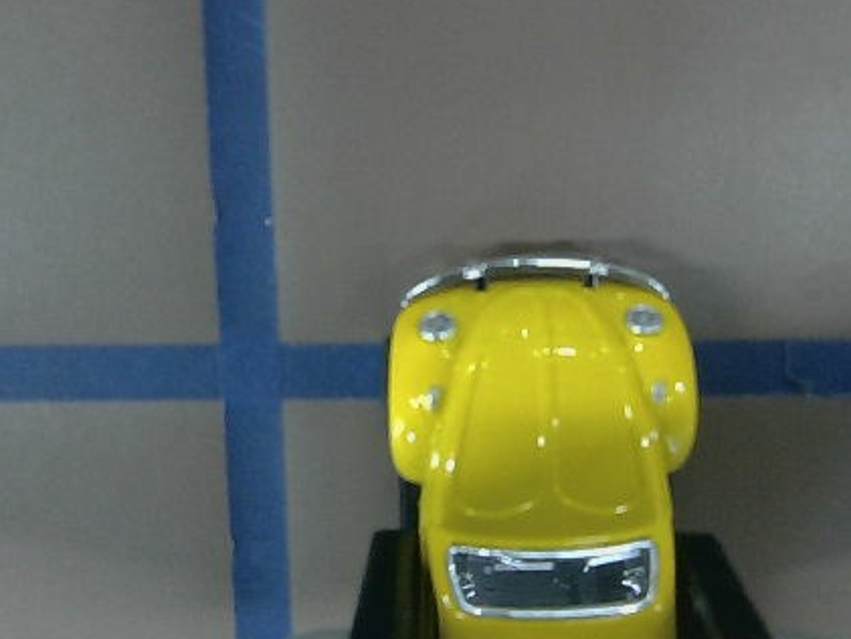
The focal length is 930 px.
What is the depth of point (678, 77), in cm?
15.9
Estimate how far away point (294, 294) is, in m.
0.163
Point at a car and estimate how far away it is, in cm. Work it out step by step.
Pixel: (542, 389)
Edge pixels: (419, 494), (670, 494)
Apparent size = 670 - 419 = 251 px
Real size ≈ 3.6 cm
Distance from the camera = focal length · real size / apparent size = 930 · 3.6 / 251 = 13.3 cm
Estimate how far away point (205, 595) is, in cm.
17.4
